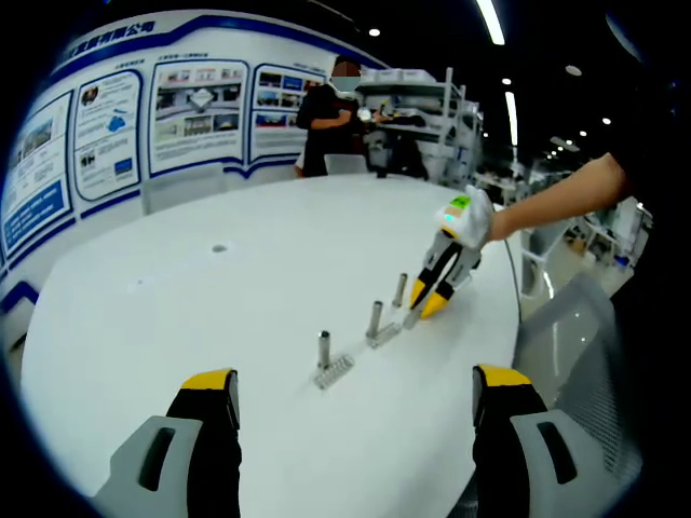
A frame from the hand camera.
the spot at pixel (268, 312) distance from viewpoint	32 centimetres
the spot at pixel (268, 312) distance from the spot at pixel (344, 349)	13 centimetres
estimated depth of the spot at pixel (523, 189)	337 centimetres
